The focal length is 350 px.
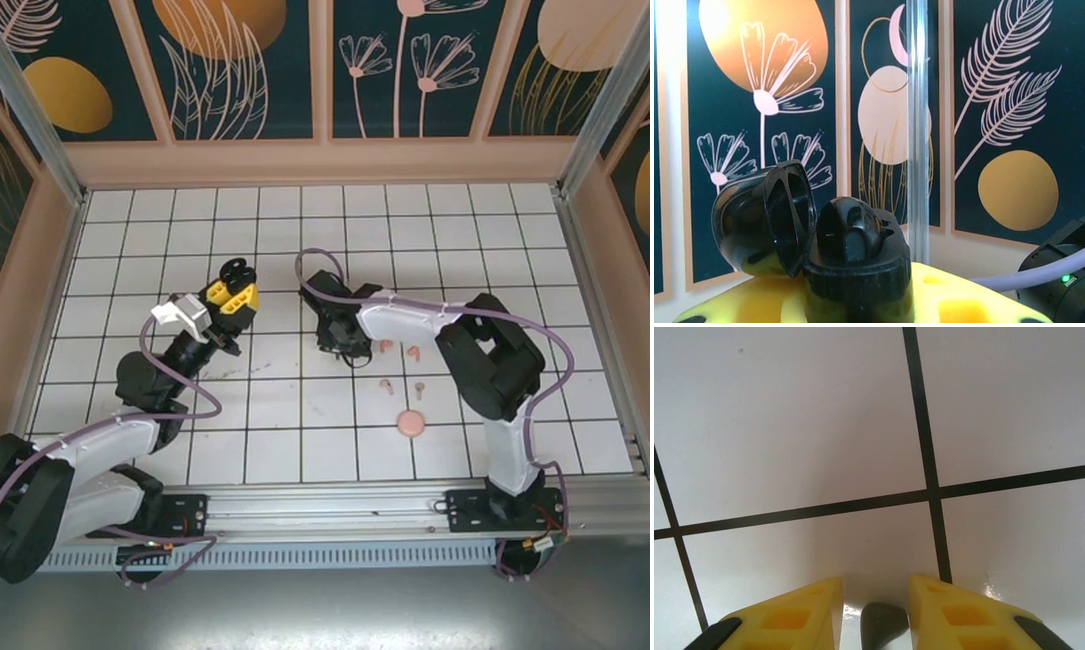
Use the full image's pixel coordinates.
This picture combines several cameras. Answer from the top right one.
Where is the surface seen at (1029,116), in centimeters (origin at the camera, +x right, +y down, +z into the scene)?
(34.7, -9.8, 76.8)

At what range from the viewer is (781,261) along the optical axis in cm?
7.0

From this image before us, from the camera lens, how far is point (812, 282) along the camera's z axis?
0.207 feet

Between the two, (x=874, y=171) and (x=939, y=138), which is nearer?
(x=874, y=171)

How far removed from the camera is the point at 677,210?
21.04 inches

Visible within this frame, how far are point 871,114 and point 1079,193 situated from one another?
1.549 feet

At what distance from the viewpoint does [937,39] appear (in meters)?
0.909

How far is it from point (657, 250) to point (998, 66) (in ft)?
2.504

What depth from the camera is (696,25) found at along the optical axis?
21.37 inches

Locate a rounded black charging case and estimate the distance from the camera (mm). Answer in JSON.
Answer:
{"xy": [855, 247], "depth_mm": 65}

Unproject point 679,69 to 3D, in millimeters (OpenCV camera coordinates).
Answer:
(-294, -142, 527)

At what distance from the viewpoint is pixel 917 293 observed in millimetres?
74

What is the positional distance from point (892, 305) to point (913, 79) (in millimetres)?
920

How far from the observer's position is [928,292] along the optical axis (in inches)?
2.93

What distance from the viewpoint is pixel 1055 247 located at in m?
0.224

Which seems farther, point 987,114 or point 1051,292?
point 987,114

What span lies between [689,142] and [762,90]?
0.161m

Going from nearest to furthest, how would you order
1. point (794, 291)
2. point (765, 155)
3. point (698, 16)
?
point (794, 291)
point (698, 16)
point (765, 155)
